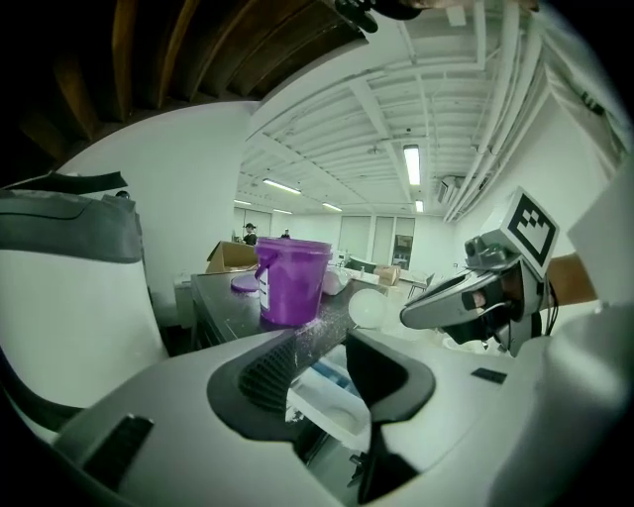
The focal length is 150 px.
1. What is the true 3D distance from the point at (x=369, y=309) to the point at (x=231, y=160)?
1.80 m
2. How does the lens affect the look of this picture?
The wide-angle lens bends straight lines and leaves the corners dark.
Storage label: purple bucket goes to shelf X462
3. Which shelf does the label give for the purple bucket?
The label says the purple bucket goes to shelf X462.
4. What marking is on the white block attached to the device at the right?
It has a black square marker with a blocky white pattern inside.
5. Depth to the point at (x=231, y=160), please.
1.26 m
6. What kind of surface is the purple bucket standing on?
A dark tabletop
7. What's the distance from my viewpoint to the point at (x=369, y=309)?
0.16 m
